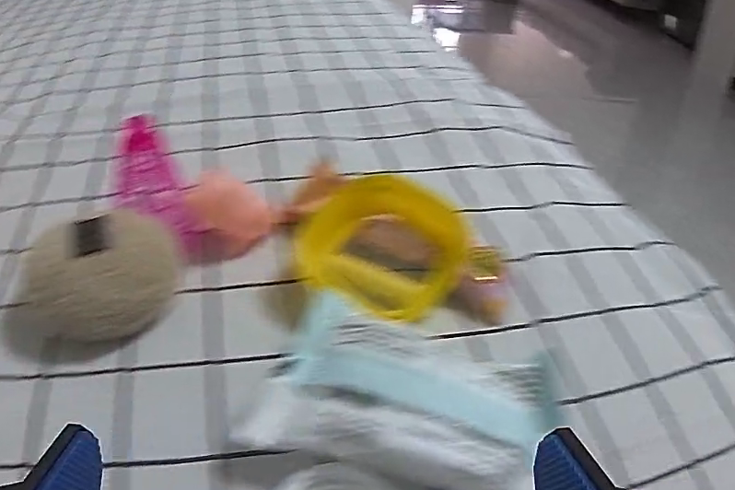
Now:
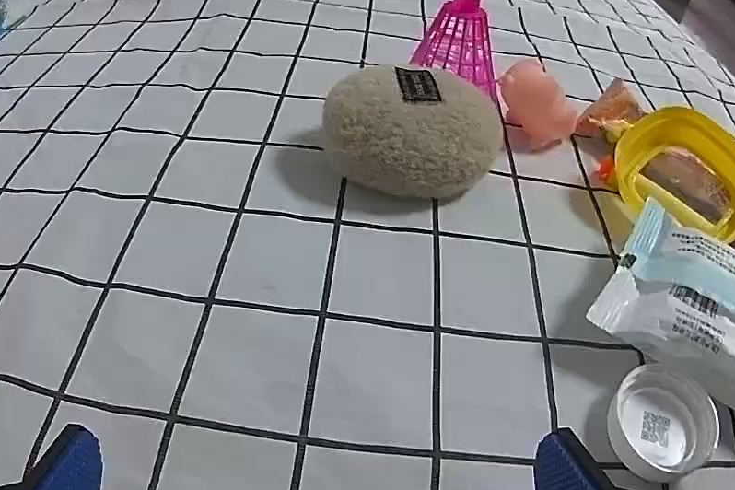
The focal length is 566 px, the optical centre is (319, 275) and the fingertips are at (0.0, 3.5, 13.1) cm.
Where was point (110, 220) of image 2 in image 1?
out of view
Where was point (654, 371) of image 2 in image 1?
[329, 469]
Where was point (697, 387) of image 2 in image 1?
[378, 477]
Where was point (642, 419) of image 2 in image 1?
out of view
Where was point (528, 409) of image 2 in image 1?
out of view
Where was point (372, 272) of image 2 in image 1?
[68, 419]
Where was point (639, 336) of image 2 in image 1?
[295, 443]
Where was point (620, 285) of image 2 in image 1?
[278, 394]
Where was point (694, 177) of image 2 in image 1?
[403, 240]
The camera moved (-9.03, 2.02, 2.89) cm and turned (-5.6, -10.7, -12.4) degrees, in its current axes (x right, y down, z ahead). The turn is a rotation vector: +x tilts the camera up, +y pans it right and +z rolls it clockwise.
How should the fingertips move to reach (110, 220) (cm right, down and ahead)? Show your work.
Match in image 1: out of view, so can't triangulate
Estimated depth ≈ 21.9 cm
Right of the camera ≈ -8.6 cm
Down from the camera ≈ -2.3 cm
From the fingertips = (right, down, depth) - fingertips = (-8.6, -2.3, 21.9) - (0.0, 3.5, 13.1) = (-8.6, -5.8, 8.8) cm
Would the fingertips close on that exact spot? no
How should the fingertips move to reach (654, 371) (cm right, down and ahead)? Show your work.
Match in image 1: (329, 469)
Lens distortion: too large to triangulate
Estimated depth ≈ 17.0 cm
Right of the camera ≈ 11.6 cm
Down from the camera ≈ 3.3 cm
From the fingertips = (right, down, depth) - fingertips = (11.6, 3.3, 17.0) - (0.0, 3.5, 13.1) = (11.6, -0.2, 3.9) cm
Would the fingertips close on that exact spot? no
